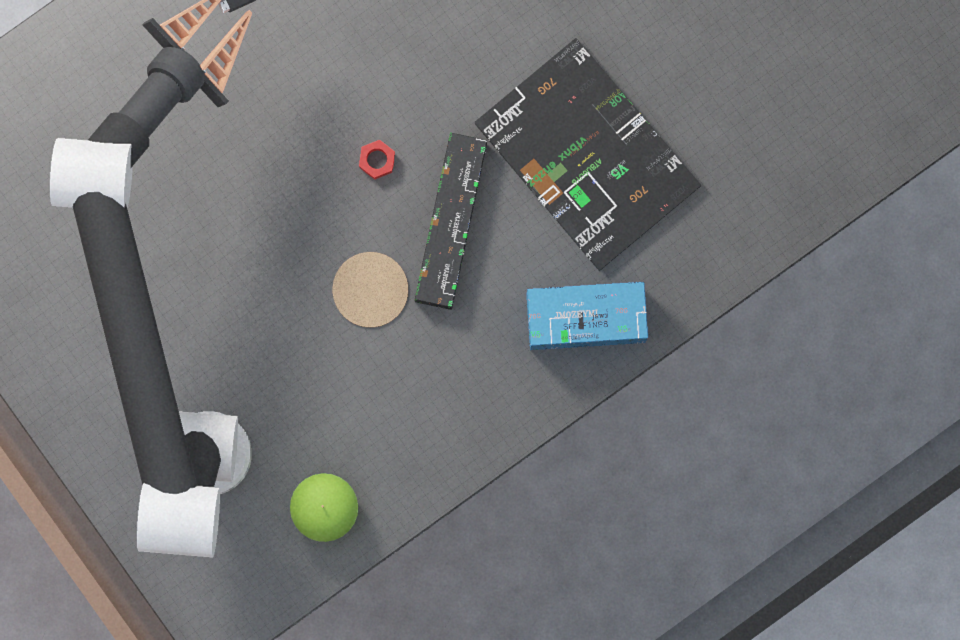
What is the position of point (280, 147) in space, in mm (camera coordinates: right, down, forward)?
(-232, -200, 4142)

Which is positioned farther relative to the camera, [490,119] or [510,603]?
[510,603]

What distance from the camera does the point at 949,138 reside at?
4.146 m

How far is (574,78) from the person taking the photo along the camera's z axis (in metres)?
4.136

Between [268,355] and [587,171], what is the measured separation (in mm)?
425

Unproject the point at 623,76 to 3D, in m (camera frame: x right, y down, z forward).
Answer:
(0.167, -0.283, 4.151)

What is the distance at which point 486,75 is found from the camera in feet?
13.617

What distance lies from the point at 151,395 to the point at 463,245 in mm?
508

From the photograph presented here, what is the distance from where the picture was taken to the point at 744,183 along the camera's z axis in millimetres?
4140

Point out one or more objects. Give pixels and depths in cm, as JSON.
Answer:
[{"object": "book", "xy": [587, 154], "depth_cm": 412.8}]

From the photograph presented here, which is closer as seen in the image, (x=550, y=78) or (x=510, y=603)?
(x=550, y=78)

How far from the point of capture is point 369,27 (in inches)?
163.58

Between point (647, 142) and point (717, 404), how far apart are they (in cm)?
88.8

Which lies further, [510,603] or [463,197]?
[510,603]

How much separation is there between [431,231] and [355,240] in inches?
3.76

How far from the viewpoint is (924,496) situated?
3.733 m

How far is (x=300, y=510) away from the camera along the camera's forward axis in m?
4.042

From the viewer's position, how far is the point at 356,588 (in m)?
4.922
